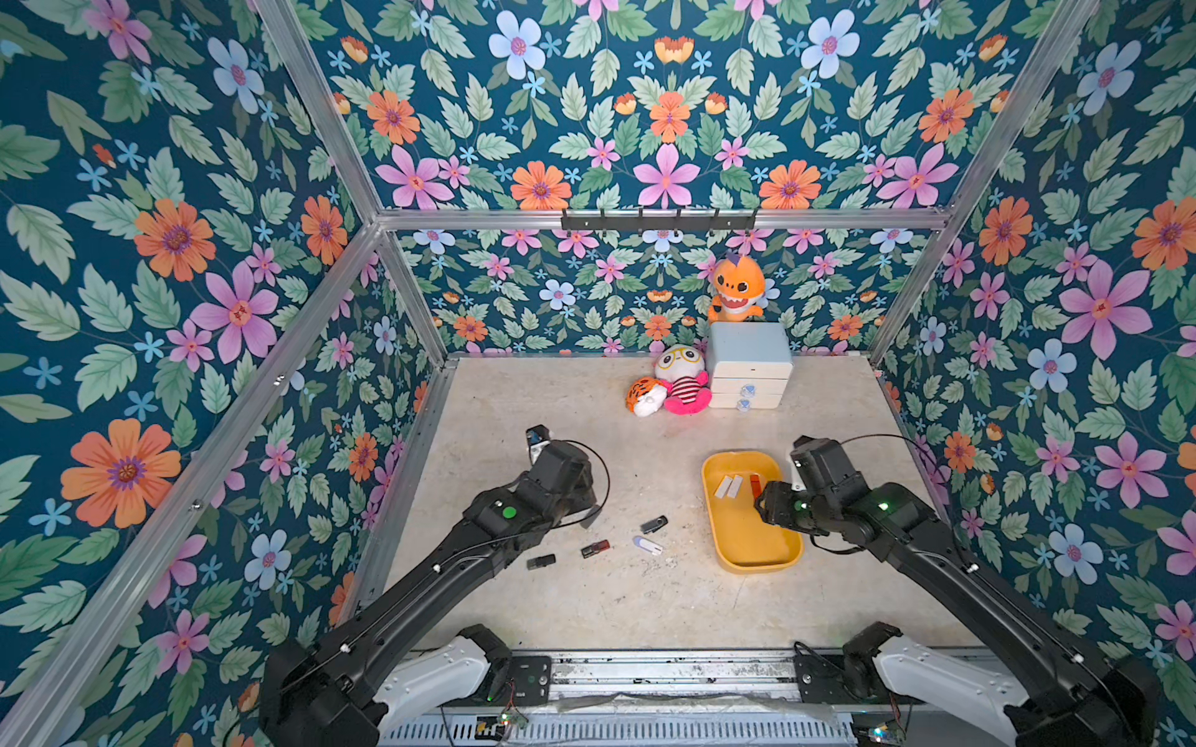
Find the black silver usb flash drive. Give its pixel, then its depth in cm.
(654, 524), 92.3 cm
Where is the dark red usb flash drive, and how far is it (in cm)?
(593, 549), 89.1 cm
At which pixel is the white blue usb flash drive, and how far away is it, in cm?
(643, 543), 89.7 cm
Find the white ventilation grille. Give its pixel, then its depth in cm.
(522, 730), 71.2 cm
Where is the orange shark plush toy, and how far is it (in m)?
(738, 286), 0.983 m
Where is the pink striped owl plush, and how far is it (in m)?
(680, 368), 1.105 m
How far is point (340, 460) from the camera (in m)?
0.885
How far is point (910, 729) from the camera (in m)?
0.701
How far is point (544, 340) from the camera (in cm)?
123.4
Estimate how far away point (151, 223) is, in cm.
54.2
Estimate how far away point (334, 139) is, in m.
0.818
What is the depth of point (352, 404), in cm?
91.7
